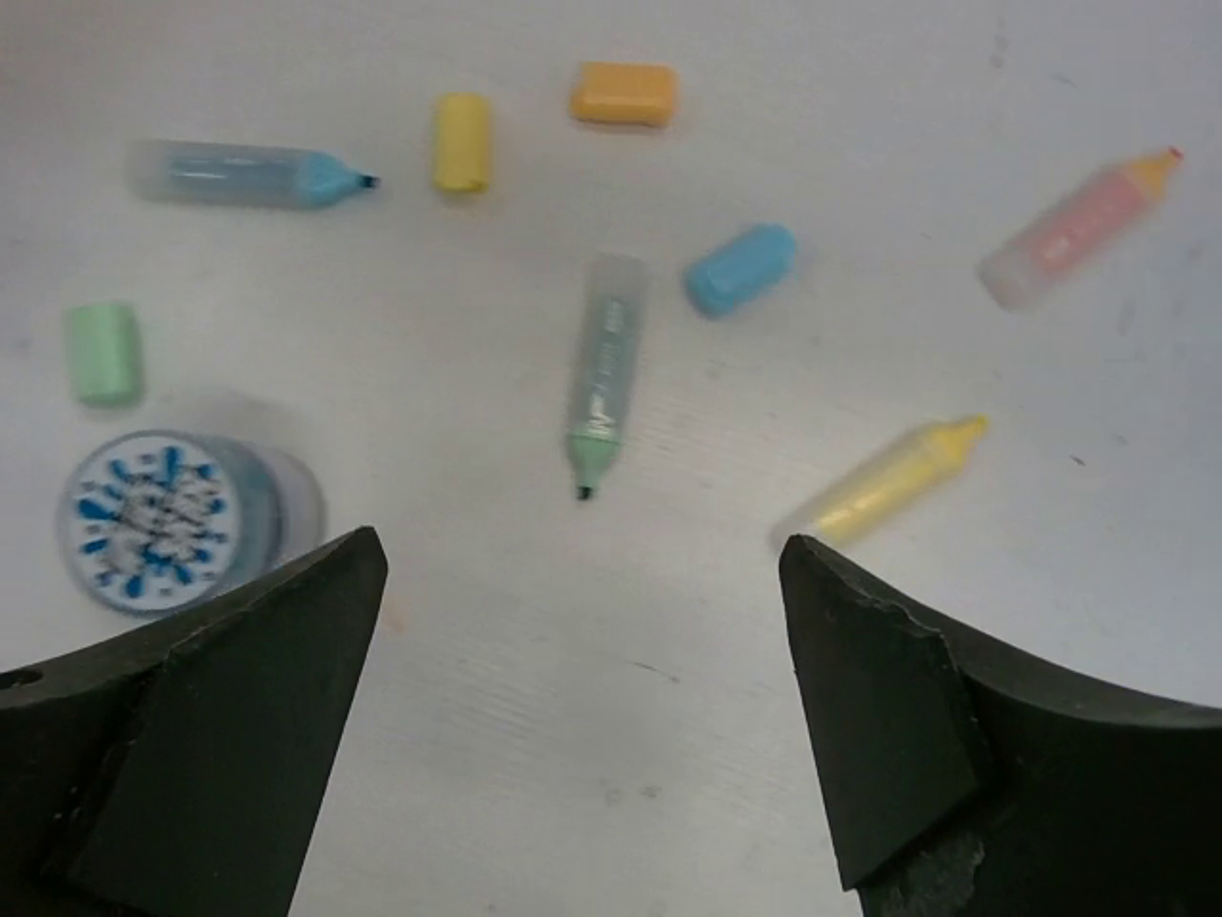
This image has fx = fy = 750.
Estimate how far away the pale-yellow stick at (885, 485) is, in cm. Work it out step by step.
True size: about 2.4 cm
Endpoints: (869, 461), (901, 509)
Size in the image = sqrt((901 - 869)^2 + (509 - 461)^2) = 58 px
Distance = focal length * true size / size in the image = 750 * 2.4 / 58 = 31.0 cm
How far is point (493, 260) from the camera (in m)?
0.33
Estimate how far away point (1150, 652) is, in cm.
32.2
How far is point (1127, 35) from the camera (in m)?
0.34
